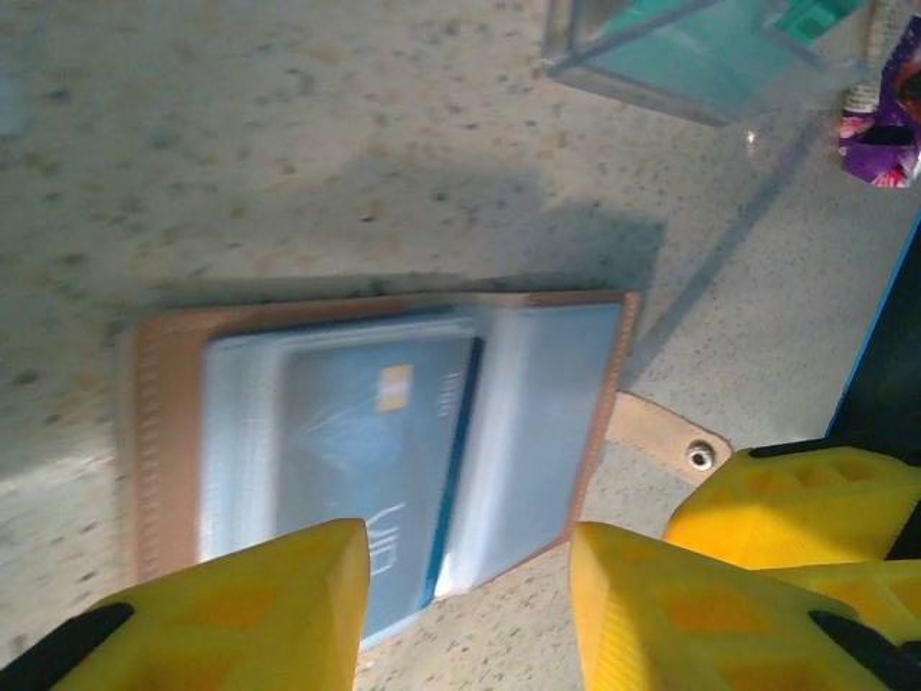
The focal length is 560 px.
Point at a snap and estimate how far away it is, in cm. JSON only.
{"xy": [669, 436], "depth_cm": 21.0}
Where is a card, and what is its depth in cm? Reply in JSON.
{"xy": [367, 461], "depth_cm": 12.8}
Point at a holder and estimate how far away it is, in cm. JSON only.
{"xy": [540, 418], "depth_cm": 17.4}
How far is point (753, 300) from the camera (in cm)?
29.7
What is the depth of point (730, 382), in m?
0.318
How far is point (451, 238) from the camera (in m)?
0.140
